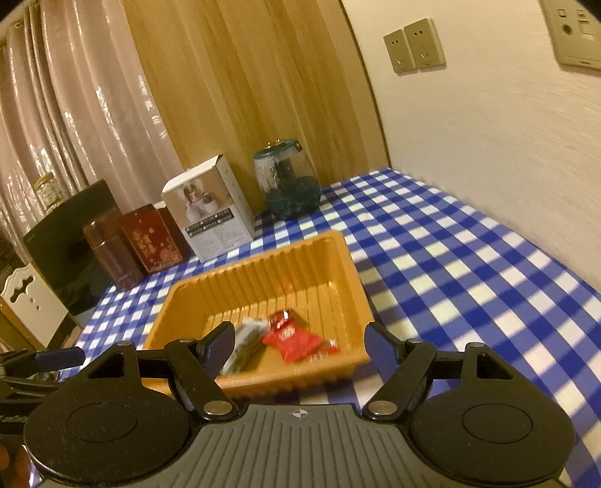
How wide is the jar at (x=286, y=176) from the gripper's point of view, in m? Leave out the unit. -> 0.121
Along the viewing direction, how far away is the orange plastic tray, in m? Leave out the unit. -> 0.392
